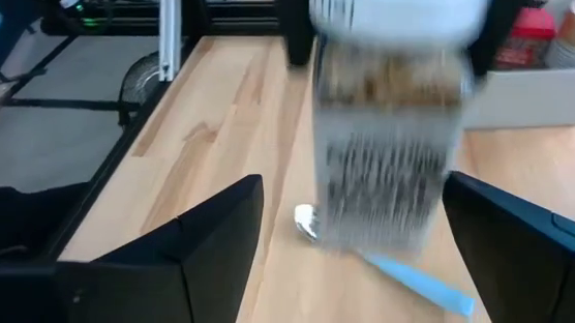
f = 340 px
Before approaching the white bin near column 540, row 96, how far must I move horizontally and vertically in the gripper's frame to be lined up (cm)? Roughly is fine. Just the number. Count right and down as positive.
(19, 2)
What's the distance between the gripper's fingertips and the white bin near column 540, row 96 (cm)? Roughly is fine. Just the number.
28
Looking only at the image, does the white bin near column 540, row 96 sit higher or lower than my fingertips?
higher
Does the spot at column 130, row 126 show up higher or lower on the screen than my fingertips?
higher
